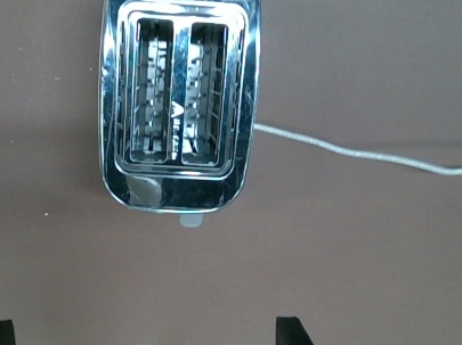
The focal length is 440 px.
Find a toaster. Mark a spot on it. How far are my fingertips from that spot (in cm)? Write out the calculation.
Where the fingertips would meet: pixel (145, 326), depth ≈ 16.4 cm
Toaster: pixel (178, 84), depth ≈ 42.7 cm
Forward = object depth - fingertip depth = 42.7 - 16.4 = 26.3 cm
Right of the fingertips ≈ 1.4 cm
Down from the fingertips ≈ -13.8 cm
Straight-line distance = sqrt(forward^2 + right^2 + down^2) = sqrt(26.3^2 + 1.4^2 + (-13.8)^2) = 29.7 cm
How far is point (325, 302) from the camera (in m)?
0.679
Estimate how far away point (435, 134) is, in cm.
62.8
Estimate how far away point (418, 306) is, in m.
0.686
